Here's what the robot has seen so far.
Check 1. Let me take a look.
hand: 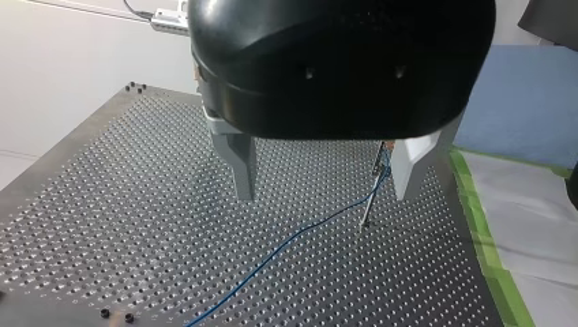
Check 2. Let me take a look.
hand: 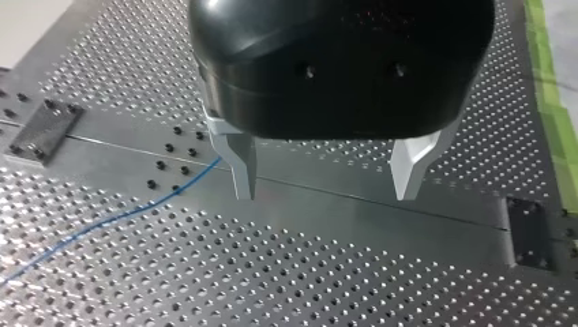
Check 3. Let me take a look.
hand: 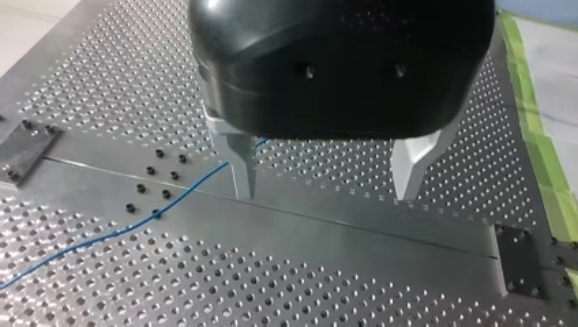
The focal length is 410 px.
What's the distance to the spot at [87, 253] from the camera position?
17.2 inches
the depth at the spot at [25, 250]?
16.9 inches
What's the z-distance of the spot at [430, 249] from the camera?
20.0 inches
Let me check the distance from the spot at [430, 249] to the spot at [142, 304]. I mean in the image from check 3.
13.1 inches
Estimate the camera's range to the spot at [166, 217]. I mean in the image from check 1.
26.3 inches
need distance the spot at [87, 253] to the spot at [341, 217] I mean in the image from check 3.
11.5 inches
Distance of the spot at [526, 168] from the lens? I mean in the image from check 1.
40.7 inches
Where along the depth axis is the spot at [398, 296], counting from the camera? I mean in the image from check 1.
23.9 inches
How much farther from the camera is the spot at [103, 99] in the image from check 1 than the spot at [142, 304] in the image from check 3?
47.6 inches
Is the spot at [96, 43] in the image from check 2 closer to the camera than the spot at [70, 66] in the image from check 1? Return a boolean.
true
